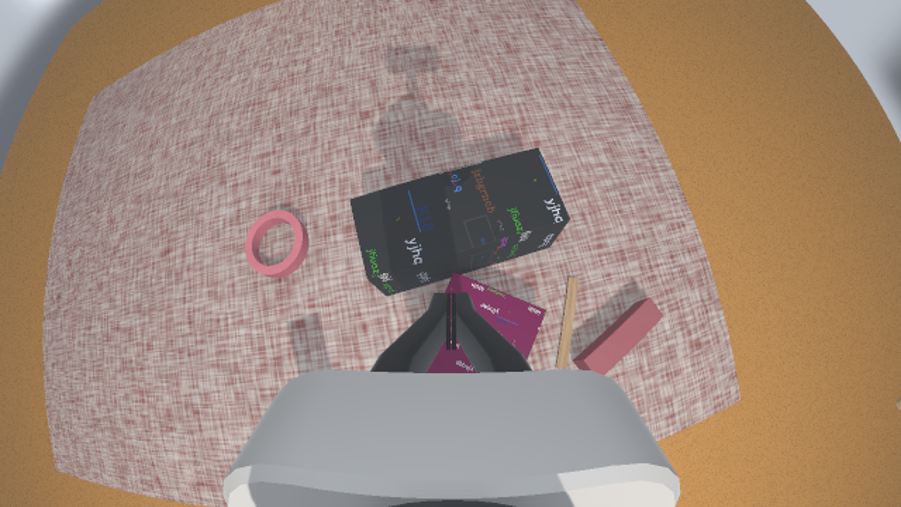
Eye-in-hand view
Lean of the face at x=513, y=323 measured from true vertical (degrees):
90
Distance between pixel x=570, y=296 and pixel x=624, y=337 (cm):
10
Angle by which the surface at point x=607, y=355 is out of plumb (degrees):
90
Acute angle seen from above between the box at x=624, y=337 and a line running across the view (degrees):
37
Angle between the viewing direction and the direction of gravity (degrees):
17
